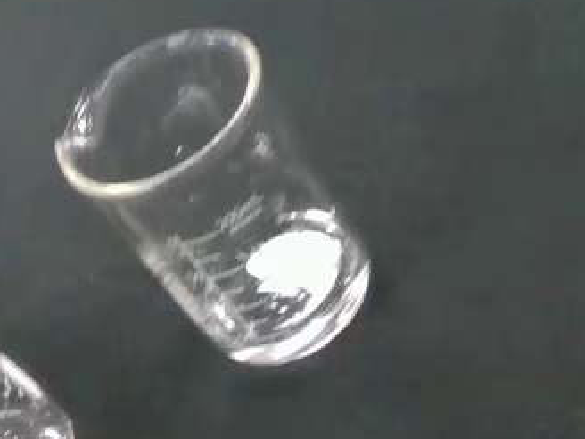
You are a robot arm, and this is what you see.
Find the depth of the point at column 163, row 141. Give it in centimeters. 36.4 centimeters
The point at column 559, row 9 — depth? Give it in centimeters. 42.6 centimeters
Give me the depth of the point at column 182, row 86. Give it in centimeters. 35.7 centimeters
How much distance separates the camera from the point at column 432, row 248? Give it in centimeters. 37.3 centimeters
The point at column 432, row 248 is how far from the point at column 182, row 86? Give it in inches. 4.0 inches
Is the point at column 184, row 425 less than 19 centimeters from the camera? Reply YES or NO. NO
